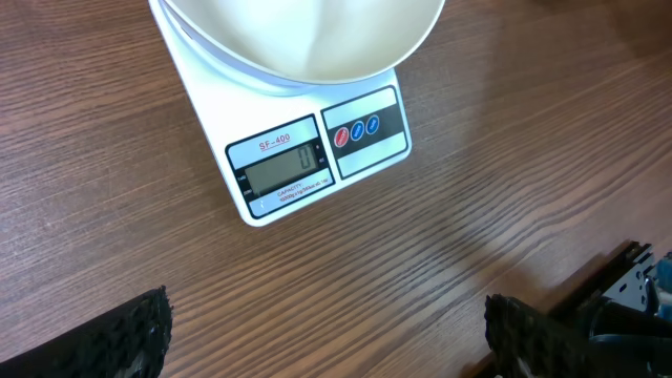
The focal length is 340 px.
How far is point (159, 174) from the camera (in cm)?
22.5
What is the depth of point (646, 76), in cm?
45.4
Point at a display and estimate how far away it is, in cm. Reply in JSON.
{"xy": [278, 169], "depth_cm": 23.9}
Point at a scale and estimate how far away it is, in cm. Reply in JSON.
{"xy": [301, 140], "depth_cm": 24.3}
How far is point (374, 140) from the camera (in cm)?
27.0
